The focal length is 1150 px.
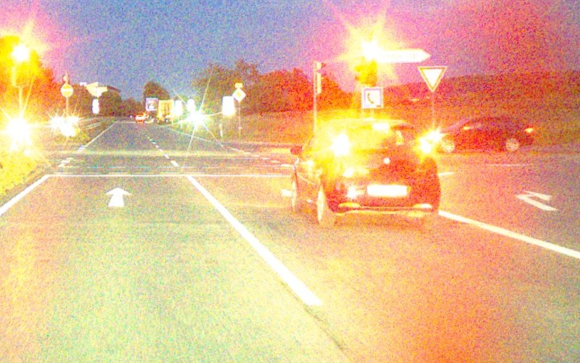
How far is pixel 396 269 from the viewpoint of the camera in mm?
11891

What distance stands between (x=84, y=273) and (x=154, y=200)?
30.9 feet

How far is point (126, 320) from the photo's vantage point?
28.3ft

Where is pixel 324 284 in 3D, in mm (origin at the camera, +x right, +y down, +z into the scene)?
(305, 888, 10601)

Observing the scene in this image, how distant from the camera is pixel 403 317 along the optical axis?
904cm

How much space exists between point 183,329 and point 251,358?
44.3 inches

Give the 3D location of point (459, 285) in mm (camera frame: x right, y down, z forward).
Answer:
(1541, 899, 10851)

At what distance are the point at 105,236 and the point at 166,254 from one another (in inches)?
76.0

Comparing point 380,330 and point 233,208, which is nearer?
point 380,330

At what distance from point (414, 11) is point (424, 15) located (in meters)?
0.50

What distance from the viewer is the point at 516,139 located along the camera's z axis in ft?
161

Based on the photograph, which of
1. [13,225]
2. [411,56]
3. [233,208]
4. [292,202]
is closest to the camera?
[13,225]

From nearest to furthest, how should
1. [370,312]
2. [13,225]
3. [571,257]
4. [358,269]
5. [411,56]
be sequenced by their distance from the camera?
[370,312], [358,269], [571,257], [13,225], [411,56]

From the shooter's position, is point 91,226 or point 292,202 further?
point 292,202

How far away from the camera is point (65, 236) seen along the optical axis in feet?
47.2

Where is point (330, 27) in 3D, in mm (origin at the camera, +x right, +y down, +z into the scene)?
(1239, -4464, 35257)

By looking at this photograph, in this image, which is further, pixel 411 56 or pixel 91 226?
pixel 411 56

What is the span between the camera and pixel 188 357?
733 centimetres

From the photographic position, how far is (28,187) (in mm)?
23049

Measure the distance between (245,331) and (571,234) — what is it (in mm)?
8626

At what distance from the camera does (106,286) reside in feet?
34.0

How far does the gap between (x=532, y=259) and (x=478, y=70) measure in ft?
76.2

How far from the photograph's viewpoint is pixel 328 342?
8023 millimetres
